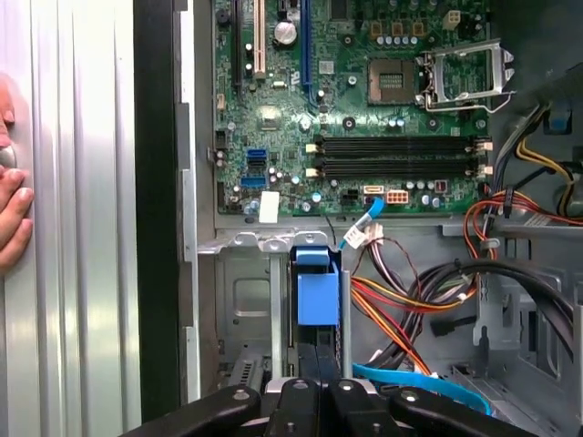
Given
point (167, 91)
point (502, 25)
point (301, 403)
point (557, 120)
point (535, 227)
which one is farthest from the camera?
point (557, 120)

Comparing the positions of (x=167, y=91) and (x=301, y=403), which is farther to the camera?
(x=167, y=91)

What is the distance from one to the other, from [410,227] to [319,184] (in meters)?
0.093

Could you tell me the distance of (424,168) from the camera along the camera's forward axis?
0.314 m

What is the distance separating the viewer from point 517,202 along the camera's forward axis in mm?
285

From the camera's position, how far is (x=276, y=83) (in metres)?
0.315

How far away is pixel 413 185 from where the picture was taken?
31.0cm

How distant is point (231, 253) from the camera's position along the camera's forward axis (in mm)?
337

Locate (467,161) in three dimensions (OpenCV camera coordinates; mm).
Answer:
(154, -54, 313)

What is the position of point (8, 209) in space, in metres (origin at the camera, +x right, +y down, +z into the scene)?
(-0.256, -0.012, 0.322)

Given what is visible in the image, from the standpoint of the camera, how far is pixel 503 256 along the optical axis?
0.956ft

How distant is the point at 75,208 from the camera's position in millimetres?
341

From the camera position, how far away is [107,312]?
342 mm

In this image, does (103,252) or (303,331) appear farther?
(103,252)

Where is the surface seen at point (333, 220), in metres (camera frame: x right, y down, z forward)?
(0.039, -0.002, 0.329)

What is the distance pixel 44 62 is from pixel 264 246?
31.7cm

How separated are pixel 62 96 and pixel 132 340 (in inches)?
9.50

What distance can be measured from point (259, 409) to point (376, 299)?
7.74 inches

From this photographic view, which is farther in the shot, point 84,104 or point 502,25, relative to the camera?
point 84,104

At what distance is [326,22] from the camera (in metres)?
0.318

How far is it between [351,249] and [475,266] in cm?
10.3

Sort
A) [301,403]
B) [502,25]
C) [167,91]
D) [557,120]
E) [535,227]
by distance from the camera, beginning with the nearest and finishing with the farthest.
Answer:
[301,403], [167,91], [535,227], [502,25], [557,120]

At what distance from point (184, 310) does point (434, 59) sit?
292 mm
